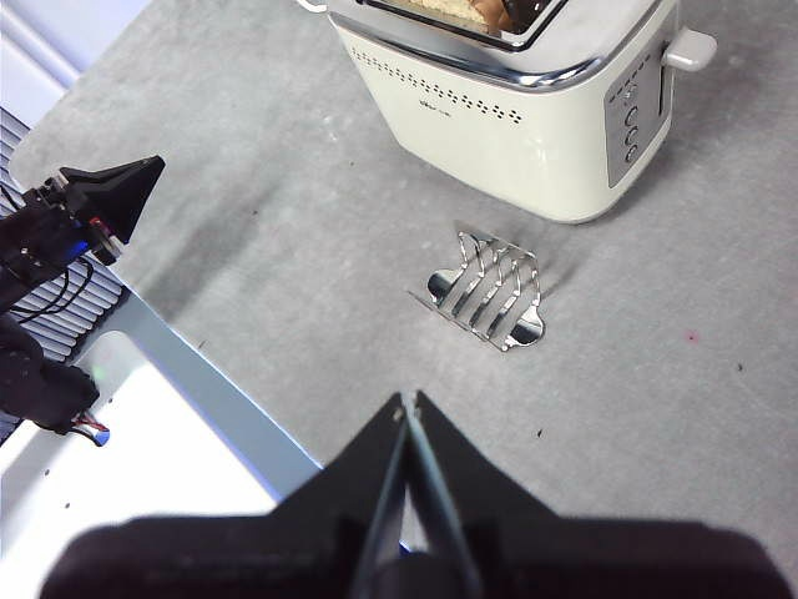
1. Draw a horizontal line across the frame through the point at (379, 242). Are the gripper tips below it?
Yes.
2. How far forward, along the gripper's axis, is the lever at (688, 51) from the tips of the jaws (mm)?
Roughly 289 mm.
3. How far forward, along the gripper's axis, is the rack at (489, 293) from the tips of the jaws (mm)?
Roughly 351 mm.
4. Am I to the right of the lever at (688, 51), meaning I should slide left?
No.
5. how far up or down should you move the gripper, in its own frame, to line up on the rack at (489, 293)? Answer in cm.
10.1 cm down.
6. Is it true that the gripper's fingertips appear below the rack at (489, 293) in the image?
Yes.
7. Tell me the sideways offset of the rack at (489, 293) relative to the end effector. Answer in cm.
7.0 cm right.
